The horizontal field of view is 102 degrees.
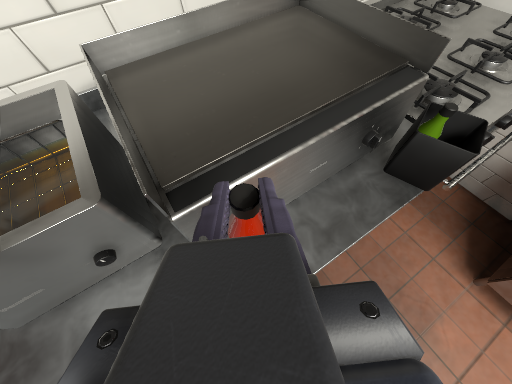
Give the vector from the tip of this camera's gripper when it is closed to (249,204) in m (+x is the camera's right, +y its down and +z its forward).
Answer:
(0.005, 0.011, -0.021)

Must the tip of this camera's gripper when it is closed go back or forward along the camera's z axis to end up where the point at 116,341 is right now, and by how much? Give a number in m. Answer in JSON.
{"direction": "back", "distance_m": 0.117}

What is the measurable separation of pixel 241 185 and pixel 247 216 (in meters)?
0.02

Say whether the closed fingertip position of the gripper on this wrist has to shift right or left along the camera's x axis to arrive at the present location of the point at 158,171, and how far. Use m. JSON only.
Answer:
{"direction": "left", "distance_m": 0.132}

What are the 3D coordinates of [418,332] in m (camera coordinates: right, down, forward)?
(0.839, 0.725, 1.070)

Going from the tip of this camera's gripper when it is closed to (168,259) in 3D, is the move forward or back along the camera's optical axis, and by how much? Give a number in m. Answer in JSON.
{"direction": "back", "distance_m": 0.123}

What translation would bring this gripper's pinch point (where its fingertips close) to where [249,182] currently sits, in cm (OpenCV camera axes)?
(0.0, -1.2, 14.4)

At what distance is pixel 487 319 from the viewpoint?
108.8cm

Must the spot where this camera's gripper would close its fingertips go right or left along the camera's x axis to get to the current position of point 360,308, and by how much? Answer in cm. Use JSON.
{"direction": "right", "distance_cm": 3.7}

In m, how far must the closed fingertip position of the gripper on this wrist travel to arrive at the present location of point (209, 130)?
0.21

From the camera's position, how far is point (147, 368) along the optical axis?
2.7cm

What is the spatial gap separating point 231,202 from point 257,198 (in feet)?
0.06

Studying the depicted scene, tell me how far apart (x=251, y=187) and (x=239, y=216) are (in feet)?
0.08

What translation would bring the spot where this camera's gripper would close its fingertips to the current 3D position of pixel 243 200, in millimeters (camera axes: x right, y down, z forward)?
(1, 9, -19)

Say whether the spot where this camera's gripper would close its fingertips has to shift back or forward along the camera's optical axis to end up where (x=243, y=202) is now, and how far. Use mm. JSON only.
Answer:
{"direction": "back", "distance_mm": 20}

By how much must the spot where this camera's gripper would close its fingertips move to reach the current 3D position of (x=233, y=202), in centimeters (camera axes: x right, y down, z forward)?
(-0.7, 1.0, -2.0)

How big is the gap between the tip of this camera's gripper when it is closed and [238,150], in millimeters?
165

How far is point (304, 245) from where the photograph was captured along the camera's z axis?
16.52 inches

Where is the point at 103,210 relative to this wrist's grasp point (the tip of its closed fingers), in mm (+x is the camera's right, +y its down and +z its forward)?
(-188, 27, 100)

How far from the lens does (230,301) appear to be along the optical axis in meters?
0.04
